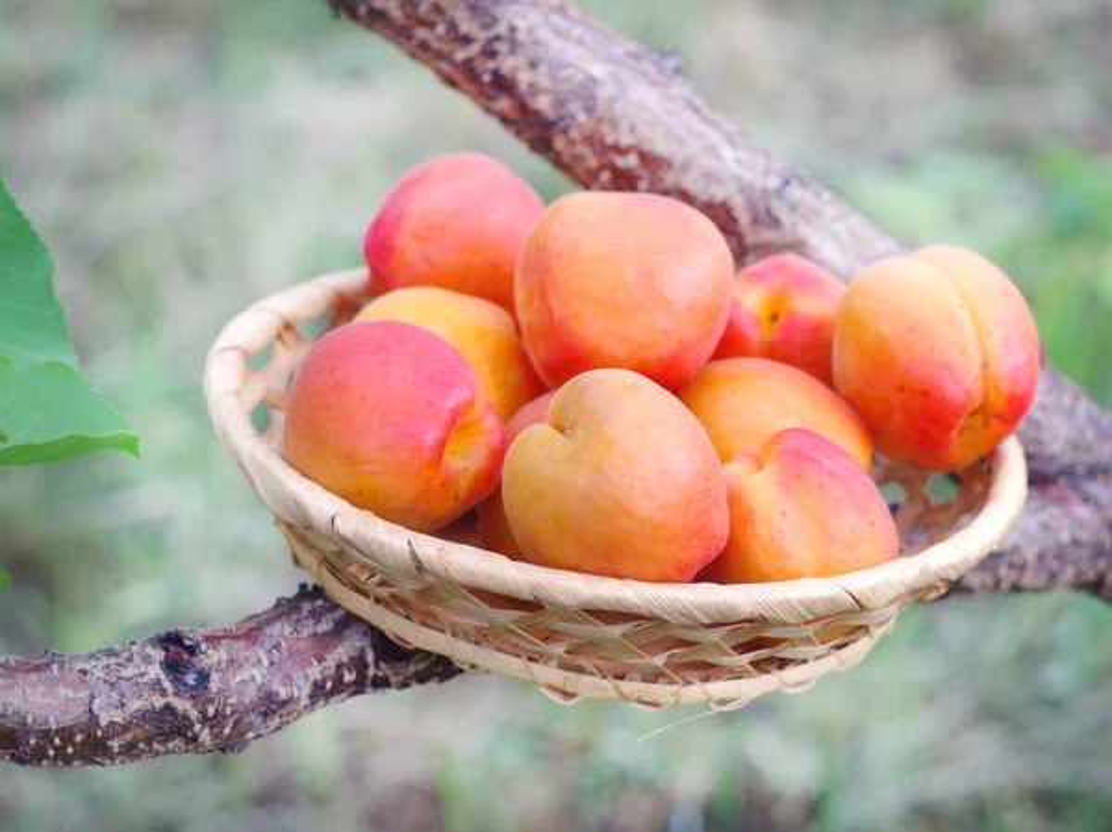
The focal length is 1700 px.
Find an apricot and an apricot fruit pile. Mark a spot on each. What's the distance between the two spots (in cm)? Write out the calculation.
Apricot: at (616, 482), depth ≈ 37.3 cm
Apricot fruit pile: at (645, 382), depth ≈ 38.8 cm
Offset across the image ≈ 2.3 cm
Depth offset = 38.8 − 37.3 = 1.5 cm
Distance = √(offset across the image² + depth offset²) = √(2.3² + 1.5²) = 2.7 cm
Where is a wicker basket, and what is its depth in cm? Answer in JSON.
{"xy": [560, 603], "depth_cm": 36.1}
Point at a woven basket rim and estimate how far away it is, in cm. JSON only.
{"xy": [555, 580], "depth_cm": 36.0}
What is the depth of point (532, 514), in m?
0.378
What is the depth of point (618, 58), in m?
0.521
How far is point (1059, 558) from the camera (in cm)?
51.7
